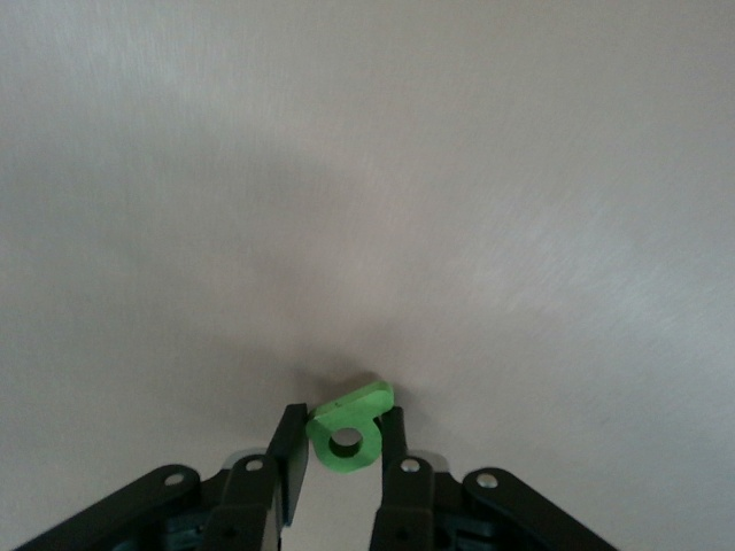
Along the camera's viewing axis, the point at (x=485, y=57) is 5.9 in out.
For the point at (x=368, y=41) versus the point at (x=123, y=529), the deeper object is the point at (x=368, y=41).
Going straight from the point at (x=123, y=529) to the point at (x=614, y=224) covers 6.6 in.
Looking through the camera, the point at (x=134, y=310) is about 6.3 in away.
The z-distance from the camera to the point at (x=165, y=77) is 5.9 in.
In the real scene, the point at (x=485, y=57) and the point at (x=165, y=77) are separated by 4.3 in, point to point.
